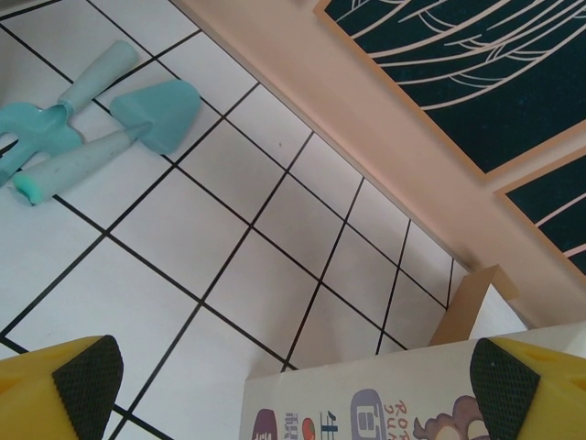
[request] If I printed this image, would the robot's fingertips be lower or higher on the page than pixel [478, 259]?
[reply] In the image, the robot's fingertips appear lower than pixel [478, 259].
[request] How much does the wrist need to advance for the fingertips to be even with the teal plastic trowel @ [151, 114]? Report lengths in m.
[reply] About 0.301 meters, forward only.
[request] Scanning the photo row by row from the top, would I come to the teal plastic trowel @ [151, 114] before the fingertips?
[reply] Yes.
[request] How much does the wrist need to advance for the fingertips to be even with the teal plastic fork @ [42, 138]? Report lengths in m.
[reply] About 0.227 meters, forward only.
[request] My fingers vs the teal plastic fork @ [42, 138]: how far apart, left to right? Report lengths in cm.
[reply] Roughly 20.9 centimeters left.
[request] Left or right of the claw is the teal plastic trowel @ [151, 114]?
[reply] It's left for the teal plastic trowel @ [151, 114].
